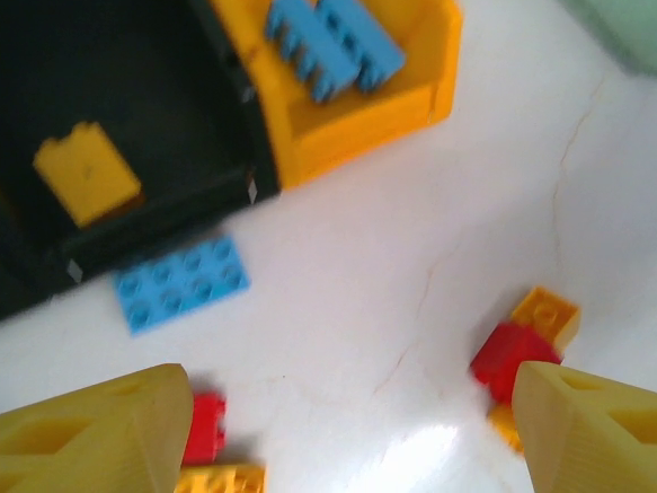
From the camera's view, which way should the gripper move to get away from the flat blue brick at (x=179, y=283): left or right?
right
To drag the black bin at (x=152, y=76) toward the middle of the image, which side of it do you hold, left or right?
right
